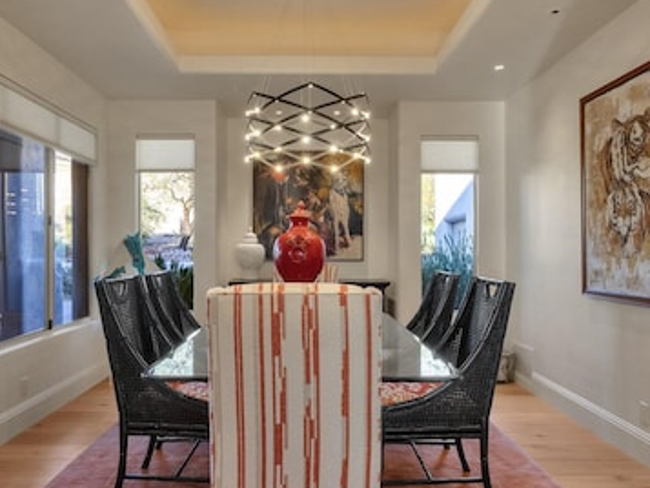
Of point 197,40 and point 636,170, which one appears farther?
point 197,40

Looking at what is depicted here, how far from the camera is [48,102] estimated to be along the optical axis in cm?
445

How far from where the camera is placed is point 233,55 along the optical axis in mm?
4984

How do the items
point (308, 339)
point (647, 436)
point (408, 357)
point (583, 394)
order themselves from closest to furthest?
point (308, 339)
point (408, 357)
point (647, 436)
point (583, 394)

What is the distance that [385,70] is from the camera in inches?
195

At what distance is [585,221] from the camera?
4.09 meters

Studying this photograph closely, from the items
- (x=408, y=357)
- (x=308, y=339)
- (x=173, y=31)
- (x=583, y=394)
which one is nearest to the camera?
(x=308, y=339)

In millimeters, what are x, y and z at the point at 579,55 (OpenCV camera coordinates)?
(1727, -1273, 4209)

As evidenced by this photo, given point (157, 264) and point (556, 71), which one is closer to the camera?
point (556, 71)

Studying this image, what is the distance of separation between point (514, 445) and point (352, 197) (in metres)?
3.24

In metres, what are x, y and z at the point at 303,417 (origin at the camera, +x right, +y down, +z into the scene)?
(-0.06, 0.51, 1.79)

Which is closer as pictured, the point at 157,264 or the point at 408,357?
the point at 408,357

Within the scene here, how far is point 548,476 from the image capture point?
317 cm

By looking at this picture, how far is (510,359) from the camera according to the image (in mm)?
5387

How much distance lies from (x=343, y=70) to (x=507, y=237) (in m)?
2.18

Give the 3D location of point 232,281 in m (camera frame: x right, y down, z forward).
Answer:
(-0.90, 0.37, 5.98)

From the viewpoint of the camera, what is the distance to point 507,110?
5736mm

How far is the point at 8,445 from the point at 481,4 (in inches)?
153

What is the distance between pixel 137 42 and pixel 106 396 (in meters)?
2.70

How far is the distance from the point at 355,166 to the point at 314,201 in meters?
0.55

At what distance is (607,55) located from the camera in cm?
385

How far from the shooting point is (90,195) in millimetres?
5436

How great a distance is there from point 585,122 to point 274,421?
3241 mm
